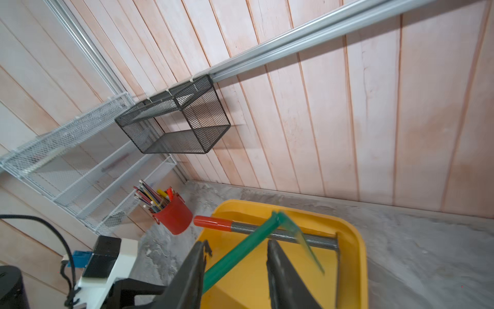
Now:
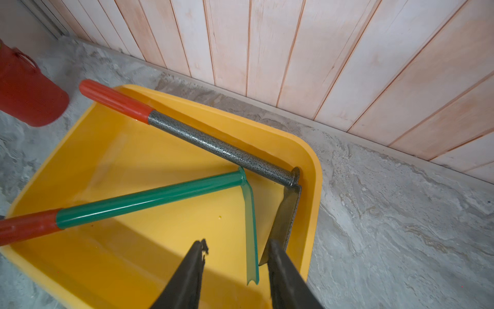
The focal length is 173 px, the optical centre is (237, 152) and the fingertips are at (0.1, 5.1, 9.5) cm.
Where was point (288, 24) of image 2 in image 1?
[311, 150]
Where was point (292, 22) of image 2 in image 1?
[313, 148]
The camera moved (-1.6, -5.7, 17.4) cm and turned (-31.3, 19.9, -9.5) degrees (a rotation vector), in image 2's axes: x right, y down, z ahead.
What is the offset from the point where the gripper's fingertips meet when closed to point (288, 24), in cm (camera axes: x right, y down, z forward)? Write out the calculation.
Match in image 1: (311, 150)
Lens distortion: small, but non-square pixels can throw off triangulation
Depth by eye ≈ 23.9 cm
Right of the camera ≈ 7.2 cm
Down from the camera ≈ -16.5 cm
From the fingertips = (right, down, depth) - fingertips = (7.2, -16.5, 23.9) - (0.1, 5.1, 9.5) = (7.1, -21.6, 14.4) cm
Between the fingers? no
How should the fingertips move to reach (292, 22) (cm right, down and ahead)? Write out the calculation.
Match in image 1: (313, 148)
Lens distortion: small, but non-square pixels can throw off triangulation
Depth by eye ≈ 23.5 cm
Right of the camera ≈ 7.6 cm
Down from the camera ≈ -16.5 cm
From the fingertips = (right, down, depth) - fingertips = (7.6, -16.5, 23.5) - (0.1, 5.1, 9.5) = (7.5, -21.6, 14.0) cm
Between the fingers? no
